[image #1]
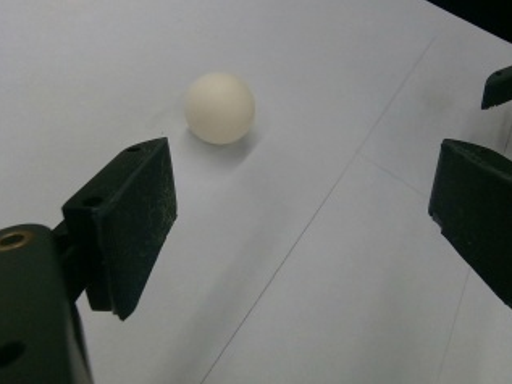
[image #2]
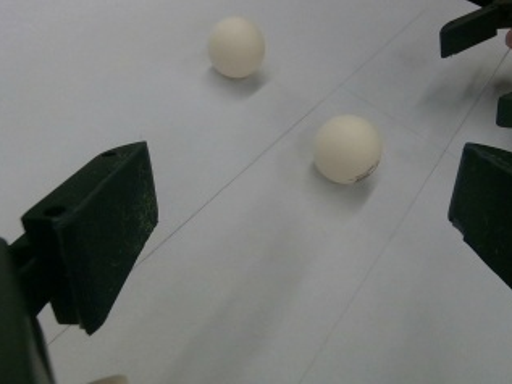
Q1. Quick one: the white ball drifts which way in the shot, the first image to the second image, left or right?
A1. right

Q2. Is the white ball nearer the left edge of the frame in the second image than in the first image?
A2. no

